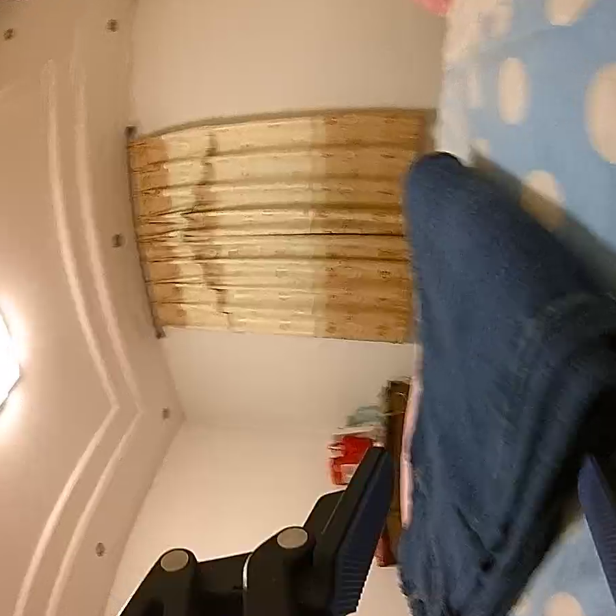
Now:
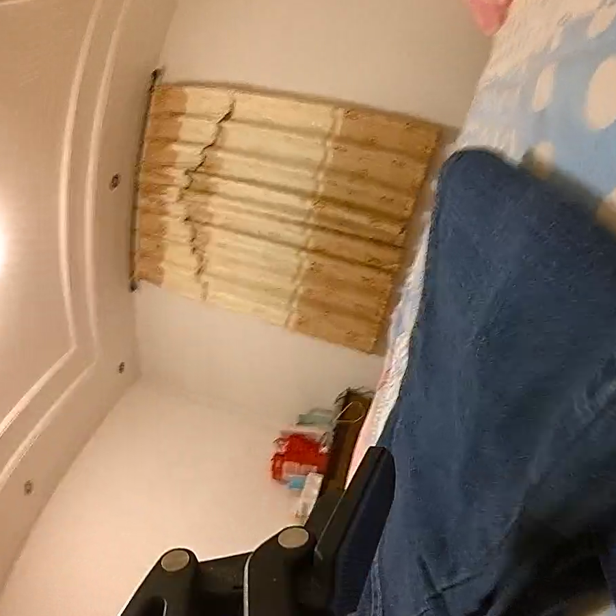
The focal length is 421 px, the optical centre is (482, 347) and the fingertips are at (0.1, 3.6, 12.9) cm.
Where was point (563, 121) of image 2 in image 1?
[488, 118]
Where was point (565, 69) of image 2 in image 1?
[483, 69]
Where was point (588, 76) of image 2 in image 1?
[497, 76]
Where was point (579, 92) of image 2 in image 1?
[493, 92]
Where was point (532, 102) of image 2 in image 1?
[468, 101]
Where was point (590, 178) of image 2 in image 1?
[513, 167]
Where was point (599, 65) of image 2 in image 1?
[502, 66]
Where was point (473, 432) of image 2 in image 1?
[467, 398]
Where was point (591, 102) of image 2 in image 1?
[502, 100]
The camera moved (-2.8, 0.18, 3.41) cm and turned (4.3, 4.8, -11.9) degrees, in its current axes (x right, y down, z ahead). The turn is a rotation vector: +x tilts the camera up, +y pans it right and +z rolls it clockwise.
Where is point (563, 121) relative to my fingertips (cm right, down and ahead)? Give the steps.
Match in image 1: (488, 118)
Lens distortion: large, but it mostly cancels out here
With the camera's turn undone = (488, 118) rotated by (-4.3, -4.8, 11.9) degrees = (496, 160)
Shift in x = 496 - 563 = -67 px
Pixels from centre = 496 - 482 = 14 px
Depth = (focal length × move right - pixels from centre × move ahead) / shift = (421 × (-2.8) - 14 × 3.41) / (-67) = (-1178.8 - 47.74) / (-67) = -1226.54 / (-67) = 18.3 cm
Right of the camera ≈ 4.0 cm
Down from the camera ≈ -11.1 cm
From the fingertips = (right, down, depth) - fingertips = (4.0, -11.1, 18.3) - (0.1, 3.6, 12.9) = (3.9, -14.7, 5.4) cm
If I closed now, would that point be between the fingertips? no
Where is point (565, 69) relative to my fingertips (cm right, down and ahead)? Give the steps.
Match in image 1: (483, 69)
Lens distortion: large, but it mostly cancels out here
With the camera's turn undone = (483, 69) rotated by (-4.3, -4.8, 11.9) degrees = (500, 115)
Shift in x = 500 - 565 = -65 px
Pixels from centre = 500 - 482 = 18 px
Depth = (focal length × move right - pixels from centre × move ahead) / shift = (421 × (-2.8) - 18 × 3.41) / (-65) = (-1178.8 - 61.38) / (-65) = -1240.18 / (-65) = 19.1 cm
Right of the camera ≈ 4.5 cm
Down from the camera ≈ -15.3 cm
From the fingertips = (right, down, depth) - fingertips = (4.5, -15.3, 19.1) - (0.1, 3.6, 12.9) = (4.4, -18.9, 6.2) cm
If I closed now, would that point be between the fingertips? no
